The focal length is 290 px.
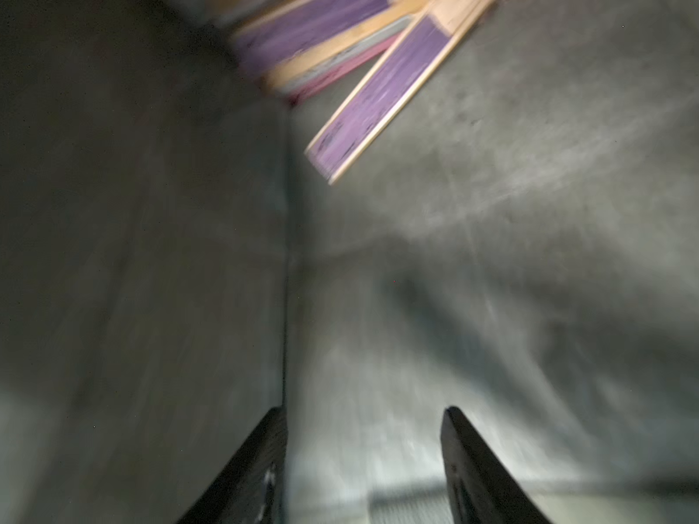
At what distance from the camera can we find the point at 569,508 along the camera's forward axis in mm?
138

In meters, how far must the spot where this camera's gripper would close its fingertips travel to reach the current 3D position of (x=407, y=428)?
0.099

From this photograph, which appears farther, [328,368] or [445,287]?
[328,368]

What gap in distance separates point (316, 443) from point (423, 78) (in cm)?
25.0

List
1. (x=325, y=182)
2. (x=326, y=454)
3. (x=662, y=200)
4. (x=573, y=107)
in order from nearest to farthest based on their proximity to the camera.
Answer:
(x=662, y=200) < (x=573, y=107) < (x=326, y=454) < (x=325, y=182)

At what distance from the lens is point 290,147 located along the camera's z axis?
25.9cm

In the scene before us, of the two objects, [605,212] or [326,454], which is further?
[326,454]

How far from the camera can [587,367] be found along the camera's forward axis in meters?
0.143

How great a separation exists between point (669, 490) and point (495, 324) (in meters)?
0.094

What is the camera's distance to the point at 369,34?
0.222m

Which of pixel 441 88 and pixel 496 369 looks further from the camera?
pixel 441 88

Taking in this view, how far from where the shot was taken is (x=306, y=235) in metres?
0.235

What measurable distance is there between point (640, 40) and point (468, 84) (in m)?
0.090

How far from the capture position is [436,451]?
0.169 metres

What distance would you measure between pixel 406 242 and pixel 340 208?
5.9cm

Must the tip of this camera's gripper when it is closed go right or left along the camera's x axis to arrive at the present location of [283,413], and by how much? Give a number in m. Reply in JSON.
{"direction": "left", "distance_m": 0.027}

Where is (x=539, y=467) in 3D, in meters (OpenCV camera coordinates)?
(0.097, 0.098, 0.146)

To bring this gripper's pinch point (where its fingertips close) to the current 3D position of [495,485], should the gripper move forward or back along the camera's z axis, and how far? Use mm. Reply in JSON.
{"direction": "back", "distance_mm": 33}

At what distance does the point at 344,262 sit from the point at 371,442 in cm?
11.2

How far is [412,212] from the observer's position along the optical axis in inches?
7.75

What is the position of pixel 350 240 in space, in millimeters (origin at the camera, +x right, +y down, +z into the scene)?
(2, -15, 216)

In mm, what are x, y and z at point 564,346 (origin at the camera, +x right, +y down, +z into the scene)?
(114, 41, 149)

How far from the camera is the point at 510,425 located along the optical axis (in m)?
0.154

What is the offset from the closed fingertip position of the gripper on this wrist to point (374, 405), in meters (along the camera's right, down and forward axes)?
(0.010, 0.037, 0.095)

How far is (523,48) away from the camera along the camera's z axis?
179mm

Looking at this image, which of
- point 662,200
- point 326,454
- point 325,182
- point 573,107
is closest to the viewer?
point 662,200

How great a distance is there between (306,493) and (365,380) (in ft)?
0.271
